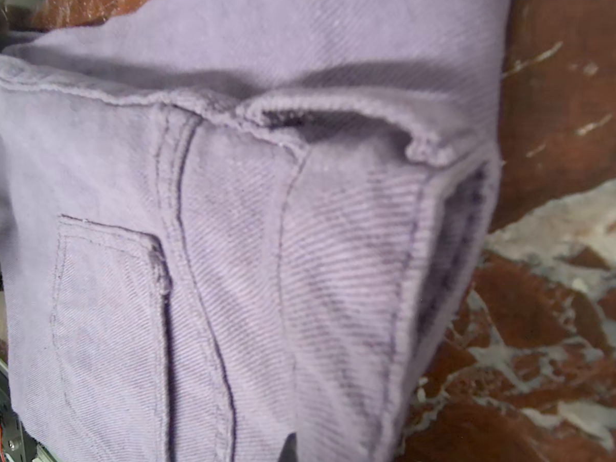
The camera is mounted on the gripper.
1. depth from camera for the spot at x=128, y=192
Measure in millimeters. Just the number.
122
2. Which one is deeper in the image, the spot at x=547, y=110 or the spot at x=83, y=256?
spot at x=83, y=256
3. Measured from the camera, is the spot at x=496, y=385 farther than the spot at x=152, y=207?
Nope
